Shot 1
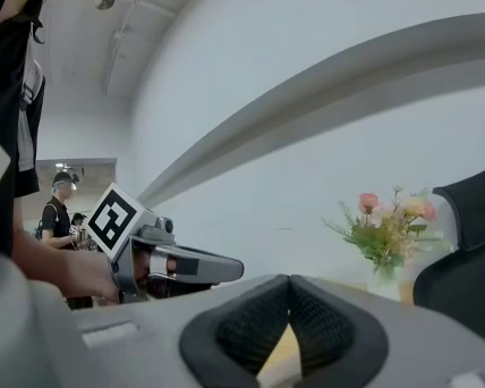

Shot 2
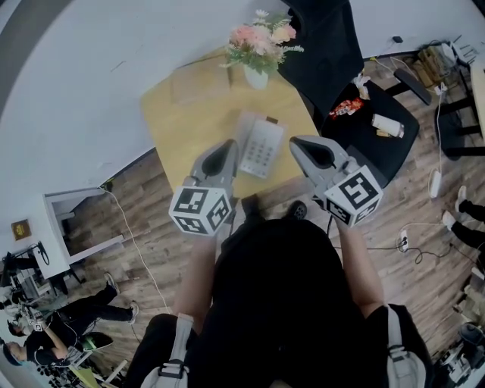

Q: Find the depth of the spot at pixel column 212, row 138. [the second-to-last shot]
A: 87.7 cm
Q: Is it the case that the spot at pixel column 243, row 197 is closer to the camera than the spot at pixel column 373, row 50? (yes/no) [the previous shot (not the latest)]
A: No
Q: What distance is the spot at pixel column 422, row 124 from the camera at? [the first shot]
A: 30.7 cm
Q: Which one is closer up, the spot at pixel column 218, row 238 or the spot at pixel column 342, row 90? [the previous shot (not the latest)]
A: The spot at pixel column 342, row 90
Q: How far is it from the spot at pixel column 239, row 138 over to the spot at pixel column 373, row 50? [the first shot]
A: 70.7 cm
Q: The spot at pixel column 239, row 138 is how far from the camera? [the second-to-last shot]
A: 89.4 cm
